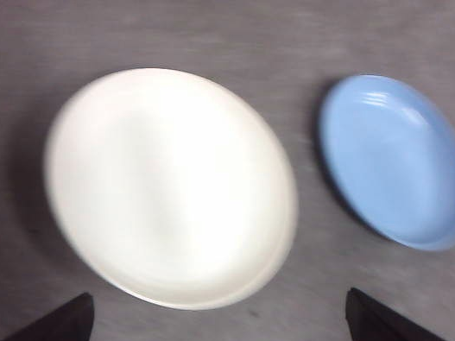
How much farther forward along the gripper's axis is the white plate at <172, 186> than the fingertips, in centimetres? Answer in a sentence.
Counting only the direction the gripper points, the white plate at <172, 186> is ahead of the jaw tips by 21.7 cm.

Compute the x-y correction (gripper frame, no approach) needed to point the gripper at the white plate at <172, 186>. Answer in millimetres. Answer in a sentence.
The in-plane displacement from the gripper axis to the white plate at <172, 186> amounts to 43 mm to the left and 30 mm down.

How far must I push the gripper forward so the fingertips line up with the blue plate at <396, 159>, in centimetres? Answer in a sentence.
The fingertips would come level with the blue plate at <396, 159> after a forward move of 34.0 cm.

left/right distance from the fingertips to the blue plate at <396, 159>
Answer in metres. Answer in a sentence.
The lateral move that lines the hand up with the blue plate at <396, 159> is 0.201 m to the right.

